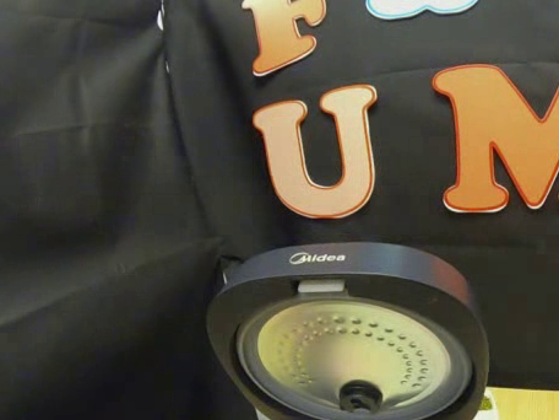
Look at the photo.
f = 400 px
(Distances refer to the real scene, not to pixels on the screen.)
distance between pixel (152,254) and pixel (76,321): 10.5 inches
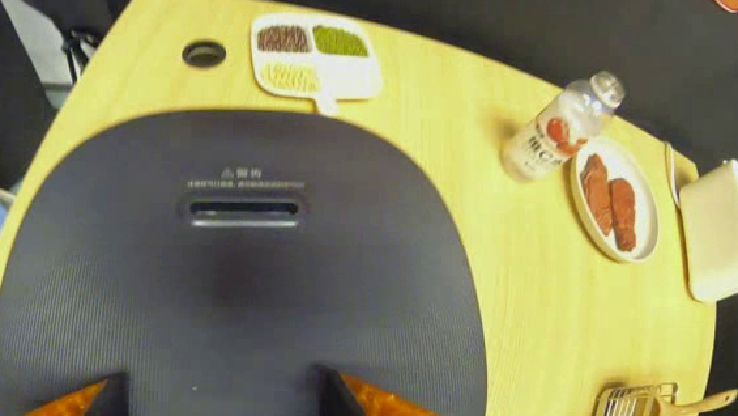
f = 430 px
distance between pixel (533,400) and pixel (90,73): 26.9 inches
